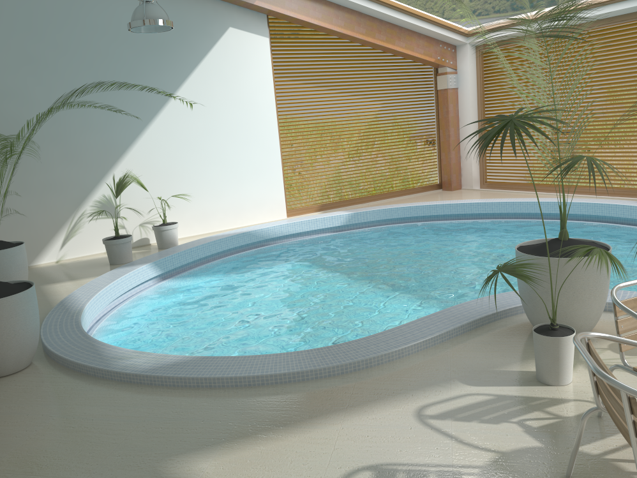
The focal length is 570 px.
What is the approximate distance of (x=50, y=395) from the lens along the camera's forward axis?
3982mm

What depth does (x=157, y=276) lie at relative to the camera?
7912 mm

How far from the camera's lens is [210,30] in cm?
942

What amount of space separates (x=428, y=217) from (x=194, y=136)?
14.6 feet

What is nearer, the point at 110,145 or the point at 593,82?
the point at 110,145

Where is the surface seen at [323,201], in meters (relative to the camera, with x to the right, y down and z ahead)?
(0.15, -1.21, 18.24)

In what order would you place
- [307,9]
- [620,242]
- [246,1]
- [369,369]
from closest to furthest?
[369,369], [620,242], [246,1], [307,9]

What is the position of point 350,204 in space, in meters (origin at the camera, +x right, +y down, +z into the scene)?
(0.65, -0.71, 11.60)

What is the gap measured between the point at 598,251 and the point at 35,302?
411 centimetres

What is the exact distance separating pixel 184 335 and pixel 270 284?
1789mm

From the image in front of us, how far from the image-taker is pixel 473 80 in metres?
11.9

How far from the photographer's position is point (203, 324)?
5979 mm

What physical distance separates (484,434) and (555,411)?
48cm

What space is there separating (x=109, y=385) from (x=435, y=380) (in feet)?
7.54

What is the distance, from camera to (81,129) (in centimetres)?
855

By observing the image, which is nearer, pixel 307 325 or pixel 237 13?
pixel 307 325

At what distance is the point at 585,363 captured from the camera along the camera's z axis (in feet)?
12.3

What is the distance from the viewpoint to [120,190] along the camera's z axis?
8.24m

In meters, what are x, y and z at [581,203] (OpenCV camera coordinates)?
(4.29, -0.57, 9.27)

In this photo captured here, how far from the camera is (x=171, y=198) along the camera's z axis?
941 cm

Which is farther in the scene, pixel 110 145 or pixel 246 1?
pixel 246 1

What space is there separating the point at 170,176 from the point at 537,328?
7.11m

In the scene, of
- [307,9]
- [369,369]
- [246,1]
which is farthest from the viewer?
[307,9]
